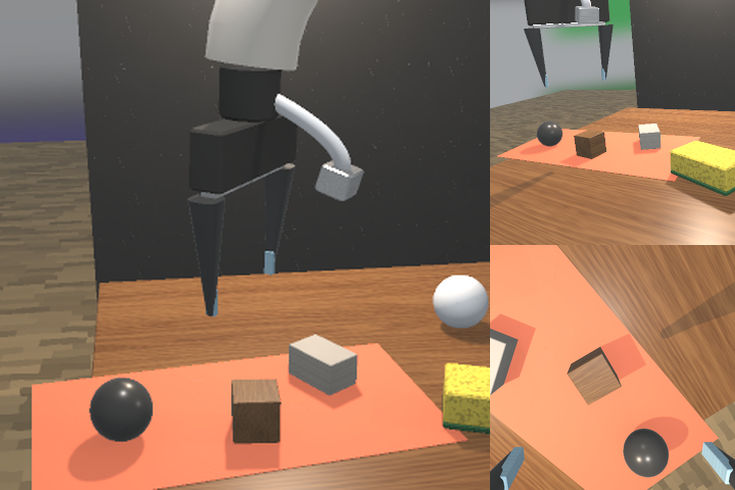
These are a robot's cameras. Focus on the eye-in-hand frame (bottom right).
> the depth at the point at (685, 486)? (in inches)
44.6
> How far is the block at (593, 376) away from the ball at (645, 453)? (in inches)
4.5
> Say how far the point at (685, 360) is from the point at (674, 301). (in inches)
3.1
